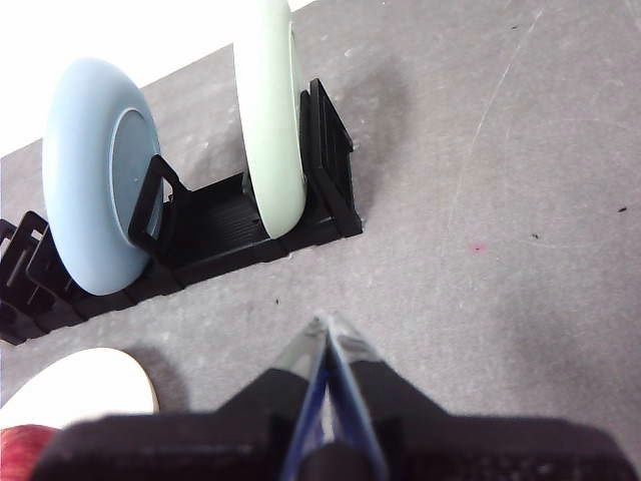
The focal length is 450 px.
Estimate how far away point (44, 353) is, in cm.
46.0
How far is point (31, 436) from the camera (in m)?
0.309
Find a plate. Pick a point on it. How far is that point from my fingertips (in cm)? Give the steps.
Where the fingertips would meet: pixel (328, 326), depth ≈ 13.4 cm
Plate: pixel (101, 144), depth ≈ 32.7 cm
Ahead = object depth - fingertip depth = 32.7 - 13.4 = 19.3 cm
Right of the fingertips ≈ -16.4 cm
Down from the fingertips ≈ -9.4 cm
Straight-line distance = √(ahead² + right² + down²) = √(19.3² + (-16.4)² + (-9.4)²) = 27.0 cm
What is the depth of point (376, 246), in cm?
35.7
